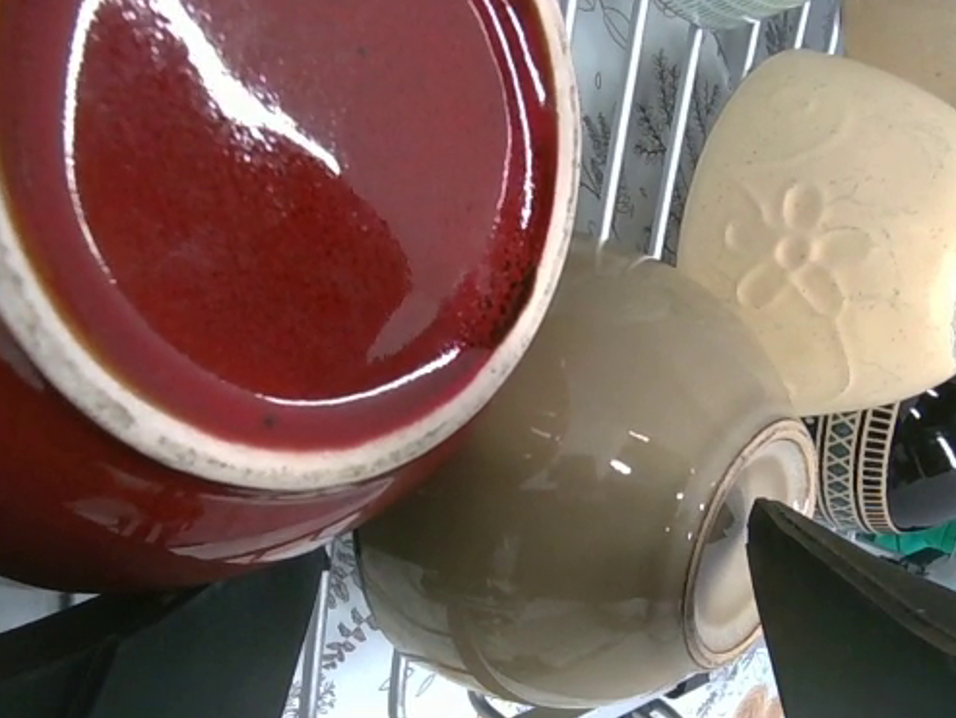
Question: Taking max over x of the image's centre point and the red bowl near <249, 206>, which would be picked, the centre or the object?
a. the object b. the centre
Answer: b

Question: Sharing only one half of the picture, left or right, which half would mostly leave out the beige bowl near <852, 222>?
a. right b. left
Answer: b

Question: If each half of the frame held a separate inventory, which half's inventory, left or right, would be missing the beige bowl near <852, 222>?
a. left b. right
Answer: a

